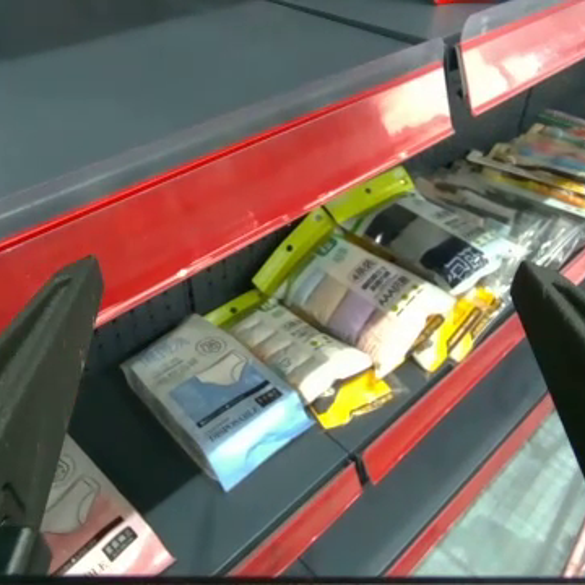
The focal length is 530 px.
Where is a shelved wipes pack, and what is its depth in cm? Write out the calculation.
Pixel: (223, 400)
Edge pixels: (172, 432), (258, 360)
Span in pixels = √((258 − 172)² + (432 − 360)²) = 112 px
True span ≈ 12.6 cm
Distance = focal length × true span / span in pixels = 530 × 12.6 / 112 = 59.6 cm
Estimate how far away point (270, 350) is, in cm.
63.9
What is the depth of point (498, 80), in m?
0.317
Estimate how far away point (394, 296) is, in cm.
65.2
